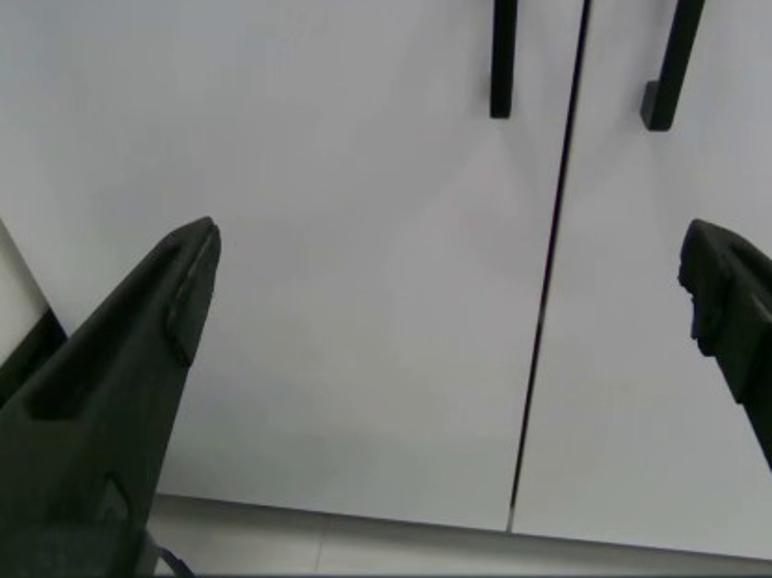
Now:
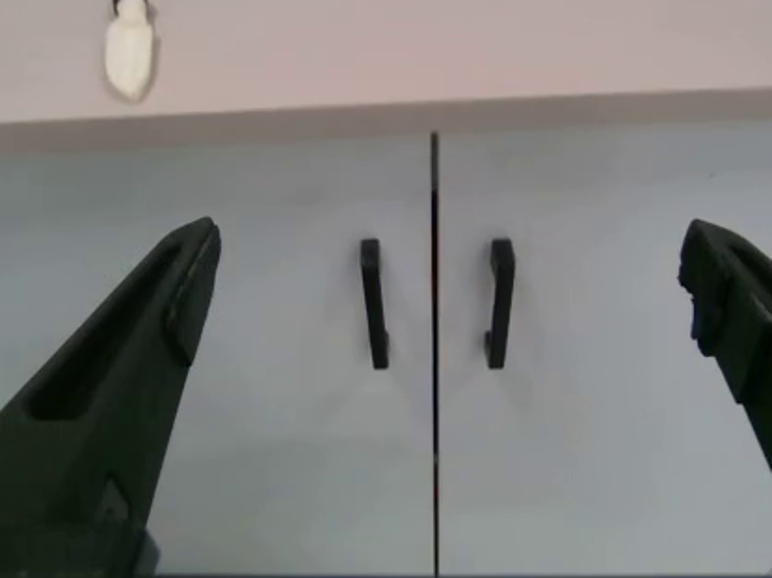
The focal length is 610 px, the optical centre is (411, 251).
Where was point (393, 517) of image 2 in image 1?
[476, 397]
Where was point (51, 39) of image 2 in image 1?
out of view
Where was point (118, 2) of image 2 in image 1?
out of view
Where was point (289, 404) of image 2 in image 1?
[373, 199]
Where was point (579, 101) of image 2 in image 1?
out of view
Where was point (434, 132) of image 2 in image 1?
out of view
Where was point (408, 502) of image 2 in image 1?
[497, 377]
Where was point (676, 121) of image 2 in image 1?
out of view
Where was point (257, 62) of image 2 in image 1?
out of view
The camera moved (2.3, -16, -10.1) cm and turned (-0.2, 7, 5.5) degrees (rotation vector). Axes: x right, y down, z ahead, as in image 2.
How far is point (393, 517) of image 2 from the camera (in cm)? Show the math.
Match in image 1: (476, 397)
Lens distortion: small
Without the rotation = (476, 397) rotated by (0.2, -7, -5.5) degrees = (415, 390)
Parallax in y = 390 - 517 = -127 px
Pixels from centre = 390 - 251 = 139 px
Depth = (focal length * move down - pixels from centre * move ahead) / parallax = (610 * (-16) - 139 * (-10.1)) / (-127) = (-9760 - (-1403.9)) / (-127) = -8356.1 / (-127) = 65.8 cm
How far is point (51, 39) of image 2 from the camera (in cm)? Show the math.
Match in image 1: out of view, so can't triangulate
Depth by eye ≈ 34.9 cm
